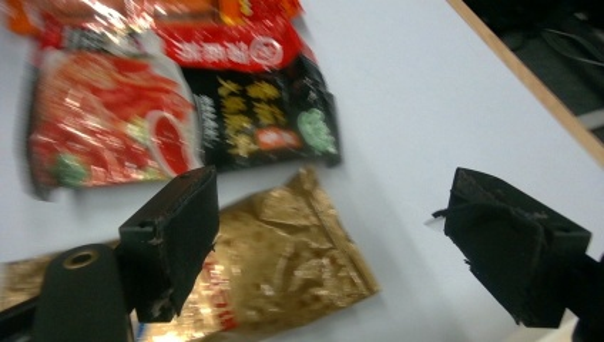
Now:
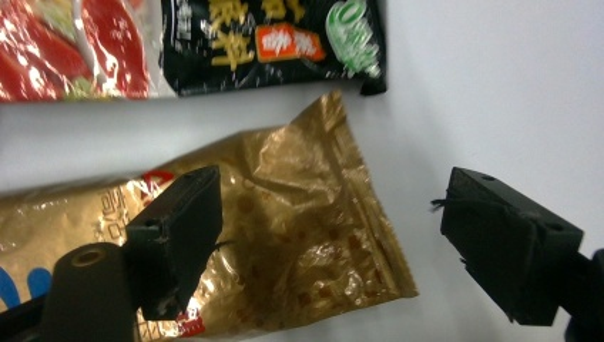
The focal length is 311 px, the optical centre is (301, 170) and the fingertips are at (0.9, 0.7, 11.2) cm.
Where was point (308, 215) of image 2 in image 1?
[299, 242]
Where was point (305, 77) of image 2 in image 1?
[290, 157]
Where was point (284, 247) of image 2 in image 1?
[284, 264]
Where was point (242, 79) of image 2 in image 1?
[250, 160]
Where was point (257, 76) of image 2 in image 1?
[258, 158]
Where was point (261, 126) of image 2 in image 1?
[264, 188]
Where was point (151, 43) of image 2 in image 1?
[192, 144]
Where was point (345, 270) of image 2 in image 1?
[328, 279]
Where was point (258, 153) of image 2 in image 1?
[262, 204]
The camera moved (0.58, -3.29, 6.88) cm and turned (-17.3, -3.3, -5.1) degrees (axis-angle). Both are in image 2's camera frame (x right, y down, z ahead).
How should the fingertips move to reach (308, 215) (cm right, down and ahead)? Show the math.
Same point in image 1: (299, 242)
Lens distortion: small
With the camera's turn undone = (299, 242) rotated by (17.3, 3.3, 5.1) degrees = (315, 147)
Parallax in y = 147 - 215 = -68 px
Pixels from centre = 147 - 170 = -23 px
Depth = (focal length × move down - pixels from centre × move ahead) / parallax = (311 × (-3.29) - (-23) × 6.88) / (-68) = (-1023.19 - (-158.24)) / (-68) = -864.95 / (-68) = 12.7 cm
Right of the camera = (x - centre x) × depth / focal length = (308 - 301) × 12.7 / 311 = 0.3 cm
Down from the camera = (y - centre y) × depth / focal length = (215 - 170) × 12.7 / 311 = 1.8 cm
Offset = (right, down, depth) - fingertips = (0.3, 1.8, 12.7) - (0.9, 0.7, 11.2) = (-0.6, 1.1, 1.5) cm
If I closed now, would that point be between the fingertips? maybe
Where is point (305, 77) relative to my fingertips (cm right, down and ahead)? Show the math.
Same point in image 1: (290, 157)
Lens distortion: small
With the camera's turn undone = (290, 157) rotated by (17.3, 3.3, 5.1) degrees = (314, 59)
Parallax in y = 59 - 77 = -18 px
Pixels from centre = 59 - 170 = -111 px
Depth = (focal length × move down - pixels from centre × move ahead) / parallax = (311 × (-3.29) - (-111) × 6.88) / (-18) = (-1023.19 - (-763.68)) / (-18) = -259.51 / (-18) = 14.4 cm
Right of the camera = (x - centre x) × depth / focal length = (305 - 301) × 14.4 / 311 = 0.2 cm
Down from the camera = (y - centre y) × depth / focal length = (77 - 170) × 14.4 / 311 = -4.3 cm
Offset = (right, down, depth) - fingertips = (0.2, -4.3, 14.4) - (0.9, 0.7, 11.2) = (-0.7, -5.0, 3.2) cm
If I closed now, would that point be between the fingertips? no
